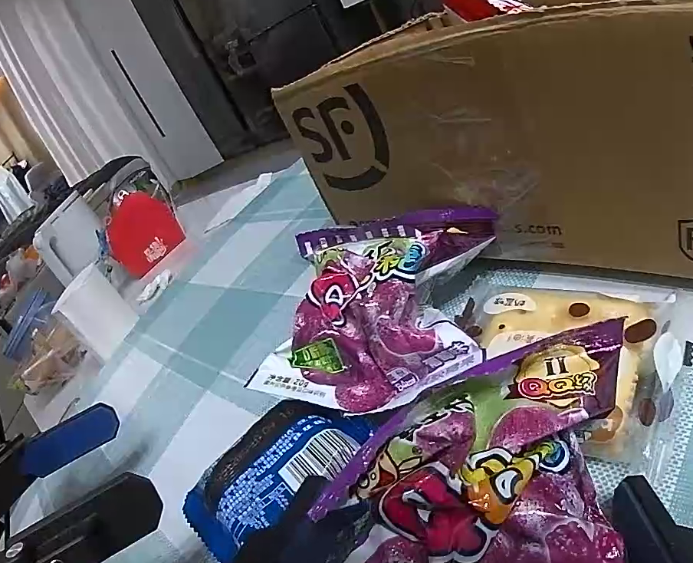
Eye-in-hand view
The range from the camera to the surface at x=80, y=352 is 72.6 centimetres.
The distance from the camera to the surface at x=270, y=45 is 214.7 centimetres.
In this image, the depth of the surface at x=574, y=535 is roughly 8.2 centimetres.
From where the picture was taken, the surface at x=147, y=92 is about 297.7 centimetres away.
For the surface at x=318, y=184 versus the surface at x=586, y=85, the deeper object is the surface at x=318, y=184.
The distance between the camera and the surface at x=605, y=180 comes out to 13.4 centimetres.
